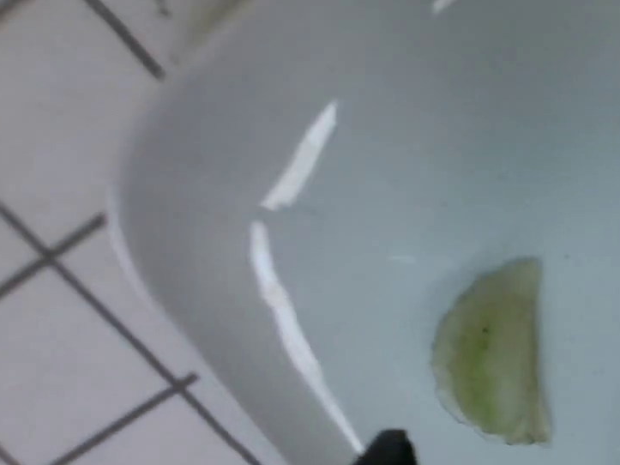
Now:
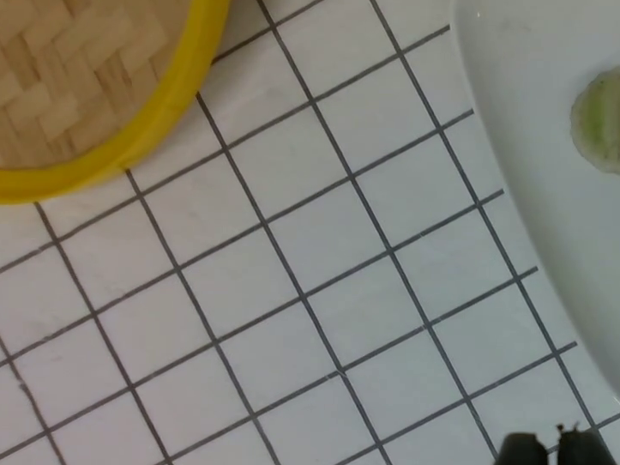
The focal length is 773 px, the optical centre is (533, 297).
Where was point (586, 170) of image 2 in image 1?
[474, 440]
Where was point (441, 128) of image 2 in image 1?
[179, 384]
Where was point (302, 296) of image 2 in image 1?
out of view
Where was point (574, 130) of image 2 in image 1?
[442, 384]
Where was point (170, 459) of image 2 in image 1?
out of view
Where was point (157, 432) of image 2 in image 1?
out of view
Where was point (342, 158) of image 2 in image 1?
[4, 455]
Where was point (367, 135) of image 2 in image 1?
[34, 411]
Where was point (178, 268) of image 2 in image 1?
out of view
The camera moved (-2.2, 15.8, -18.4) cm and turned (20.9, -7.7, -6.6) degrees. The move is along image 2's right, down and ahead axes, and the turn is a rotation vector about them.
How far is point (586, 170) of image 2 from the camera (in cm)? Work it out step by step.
Match in image 1: (474, 440)
Lens distortion: small
With the camera's turn undone = (474, 440) rotated by (-20.9, 7.7, 6.6) degrees = (542, 764)
Disparity in y = 764 - 170 = 594 px
Pixels from centre = 764 - 297 = 467 px
Depth = (focal length * move down - pixels from centre * move ahead) / disparity = (773 * 15.8 - 467 * (-18.4)) / 594 = (12213.4 - (-8592.8)) / 594 = 20806.2 / 594 = 35.0 cm
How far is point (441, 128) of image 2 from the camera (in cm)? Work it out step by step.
Match in image 1: (179, 384)
Lens distortion: small
With the camera's turn undone = (179, 384) rotated by (-20.9, 7.7, 6.6) degrees = (245, 642)
Disparity in y = 642 - 128 = 514 px
Pixels from centre = 642 - 297 = 345 px
Depth = (focal length * move down - pixels from centre * move ahead) / disparity = (773 * 15.8 - 345 * (-18.4)) / 514 = (12213.4 - (-6348)) / 514 = 18561.4 / 514 = 36.1 cm
